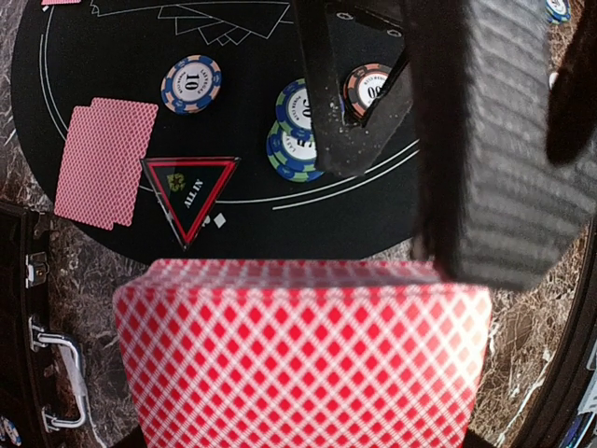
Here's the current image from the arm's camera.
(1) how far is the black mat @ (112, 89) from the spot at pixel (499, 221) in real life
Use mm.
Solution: about 255 millimeters
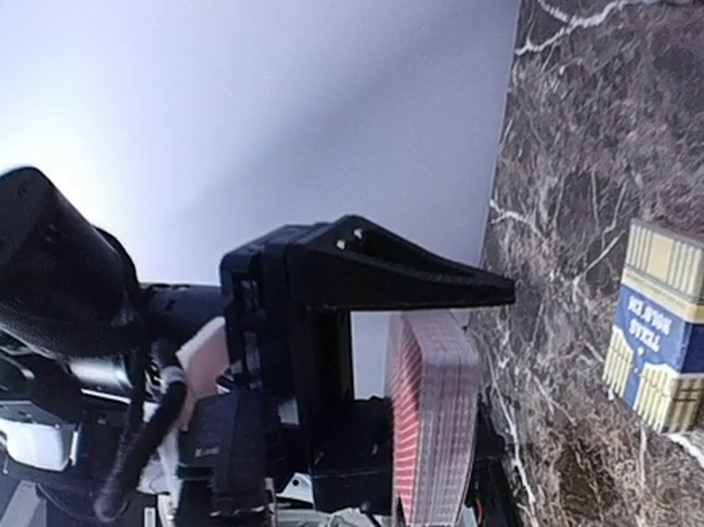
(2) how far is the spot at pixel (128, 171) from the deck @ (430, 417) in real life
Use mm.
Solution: about 541 millimeters
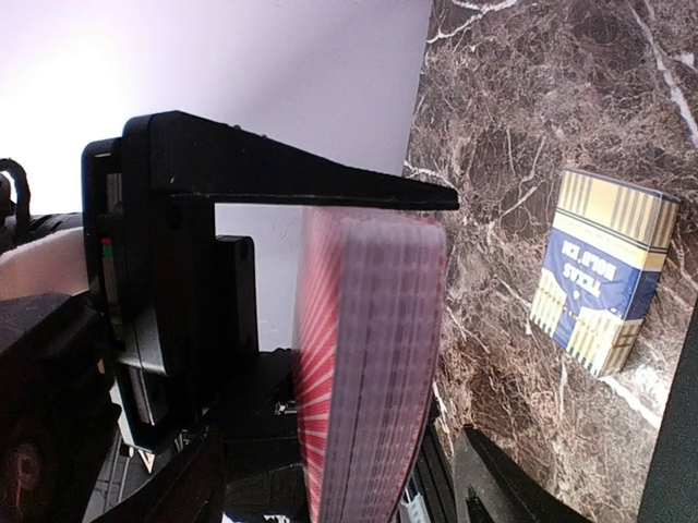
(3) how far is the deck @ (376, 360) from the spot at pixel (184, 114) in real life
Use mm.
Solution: about 71 millimeters
